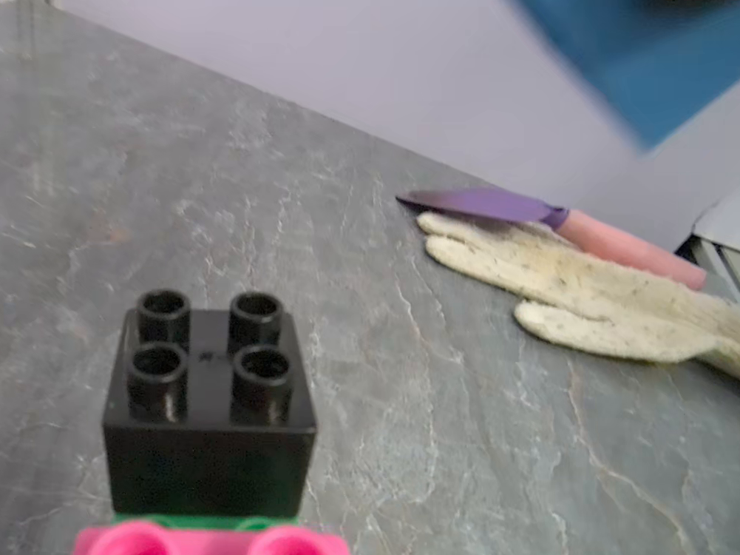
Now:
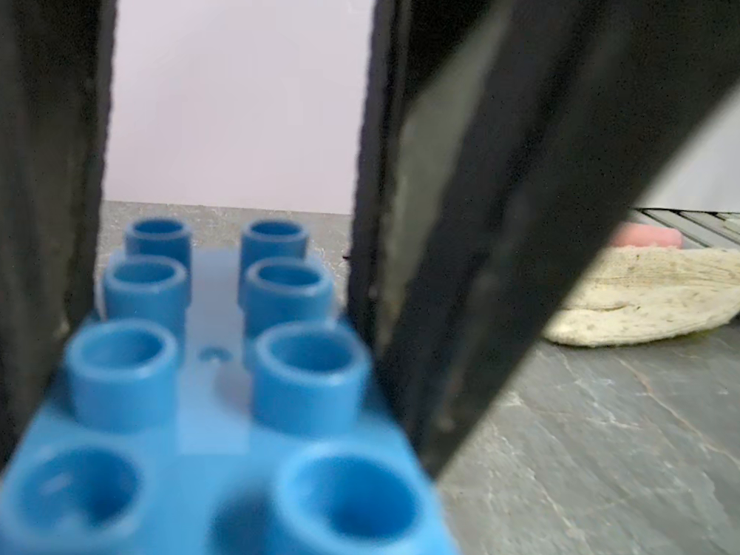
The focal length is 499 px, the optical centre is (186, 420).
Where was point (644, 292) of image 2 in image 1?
[631, 315]
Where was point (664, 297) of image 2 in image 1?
[644, 324]
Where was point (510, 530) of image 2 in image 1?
[388, 433]
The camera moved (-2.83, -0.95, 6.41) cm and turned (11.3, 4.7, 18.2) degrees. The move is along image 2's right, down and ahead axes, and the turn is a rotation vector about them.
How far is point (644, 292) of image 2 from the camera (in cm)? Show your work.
Same point in image 1: (631, 315)
Lens distortion: small, but non-square pixels can throw off triangulation
Depth ≈ 27.0 cm
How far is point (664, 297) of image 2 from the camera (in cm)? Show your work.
Same point in image 1: (644, 324)
Lens distortion: small, but non-square pixels can throw off triangulation
Depth ≈ 26.4 cm
